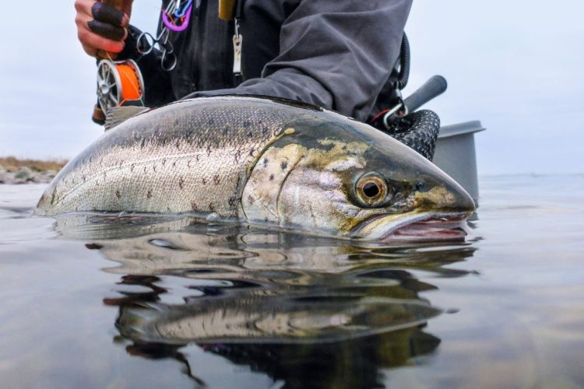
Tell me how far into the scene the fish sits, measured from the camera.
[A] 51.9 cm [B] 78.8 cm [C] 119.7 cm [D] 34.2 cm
B
